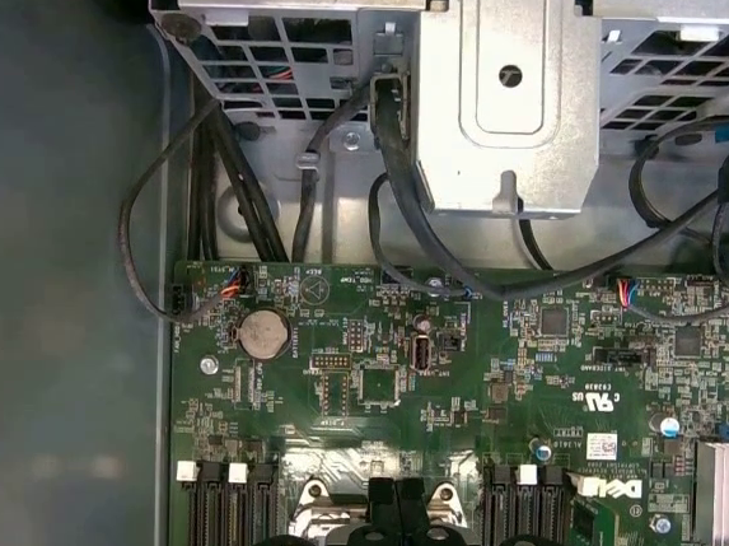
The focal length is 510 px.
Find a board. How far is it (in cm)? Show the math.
Position in the image: (393, 381)
Edges: (171, 419), (716, 441)
Size in the image = sqrt((716 - 171)**2 + (441 - 419)**2) = 545 px
True size ~ 23.3 cm
Depth = focal length * true size / size in the image = 510 * 23.3 / 545 = 21.8 cm
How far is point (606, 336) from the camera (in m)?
0.214
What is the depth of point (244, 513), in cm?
21.1
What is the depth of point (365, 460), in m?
0.214
